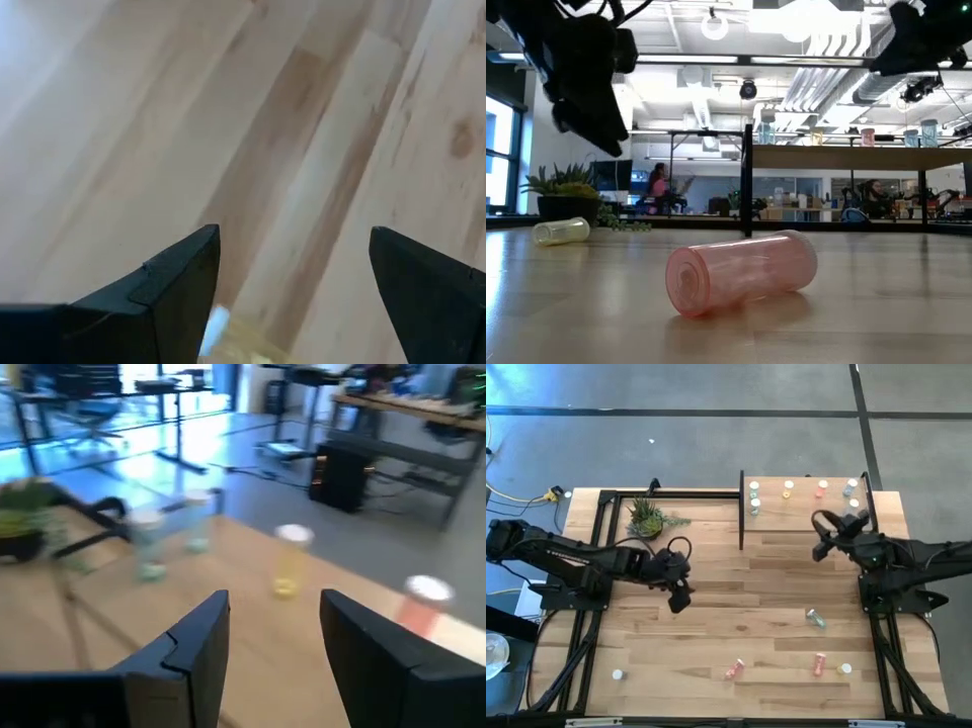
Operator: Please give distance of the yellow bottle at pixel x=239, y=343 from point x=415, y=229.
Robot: That's roughly 139 millimetres.
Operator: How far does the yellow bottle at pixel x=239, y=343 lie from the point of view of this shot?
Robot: Depth: 191 millimetres.
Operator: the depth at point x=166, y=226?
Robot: Depth: 206 millimetres.
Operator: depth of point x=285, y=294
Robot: Maybe 200 millimetres.
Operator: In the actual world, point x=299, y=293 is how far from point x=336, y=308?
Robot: ~25 millimetres
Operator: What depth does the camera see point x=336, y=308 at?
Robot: About 200 millimetres from the camera.
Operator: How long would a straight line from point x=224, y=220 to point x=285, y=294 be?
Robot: Somewhere around 59 millimetres.
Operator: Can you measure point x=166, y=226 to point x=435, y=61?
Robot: roughly 246 millimetres
